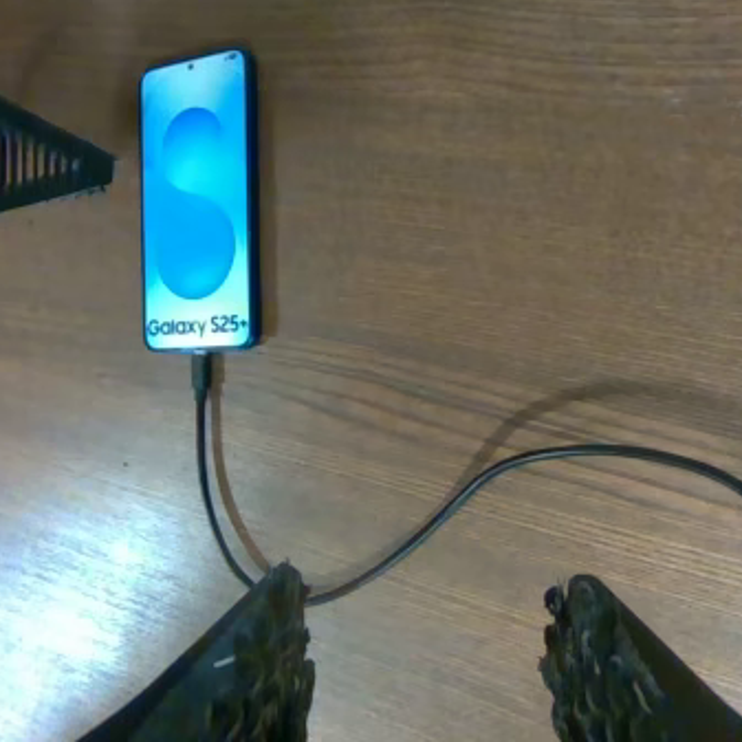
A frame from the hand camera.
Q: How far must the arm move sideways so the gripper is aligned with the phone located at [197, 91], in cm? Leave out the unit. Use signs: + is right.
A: -13.3
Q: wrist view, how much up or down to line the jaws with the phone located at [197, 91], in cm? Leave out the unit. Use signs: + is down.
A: -3.6
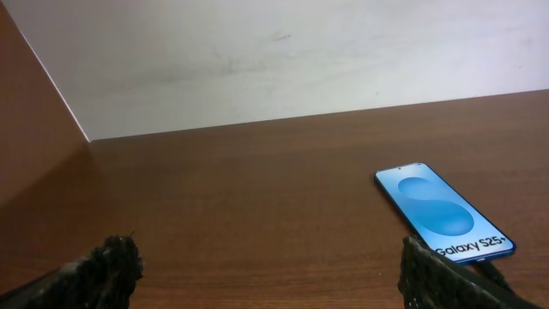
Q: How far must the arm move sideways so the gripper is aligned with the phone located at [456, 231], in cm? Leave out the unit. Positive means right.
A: +18.7
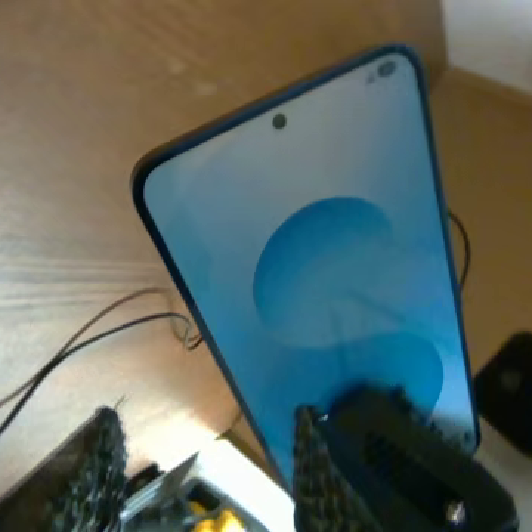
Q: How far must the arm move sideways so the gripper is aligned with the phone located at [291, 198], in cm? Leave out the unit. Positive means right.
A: +1.9
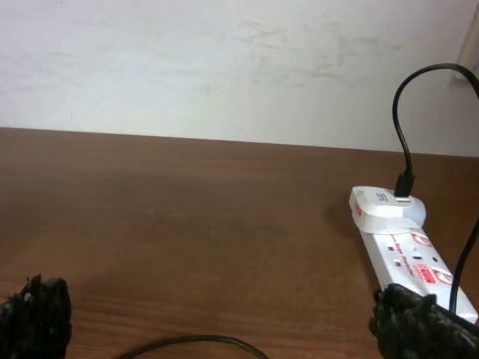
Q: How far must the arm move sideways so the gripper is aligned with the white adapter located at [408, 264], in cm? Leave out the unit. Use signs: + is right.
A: +17.4
